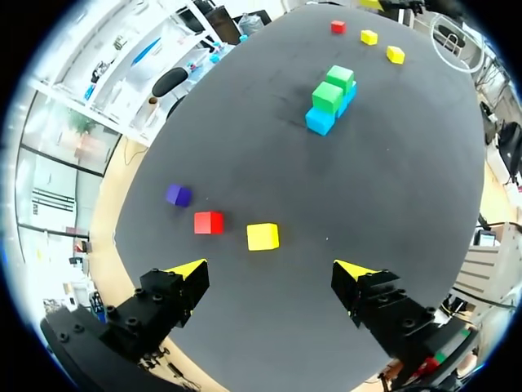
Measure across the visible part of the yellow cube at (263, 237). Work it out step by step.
Physical span ≈ 3.1 cm
Edge pixels: (262, 223), (264, 250)
Apparent span = √((264 − 262)² + (250 − 223)²) = 27 px
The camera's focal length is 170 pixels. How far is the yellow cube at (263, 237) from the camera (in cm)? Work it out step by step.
Distance from the camera = focal length × physical span ÷ apparent span = 170 × 3.1 ÷ 27 = 19.5 cm
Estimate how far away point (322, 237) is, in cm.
20.2
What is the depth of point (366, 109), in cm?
20.9
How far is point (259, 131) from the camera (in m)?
0.26
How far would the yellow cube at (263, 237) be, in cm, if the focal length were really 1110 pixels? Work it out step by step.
Distance from the camera = focal length × physical span ÷ apparent span = 1110 × 3.1 ÷ 27 = 127.4 cm
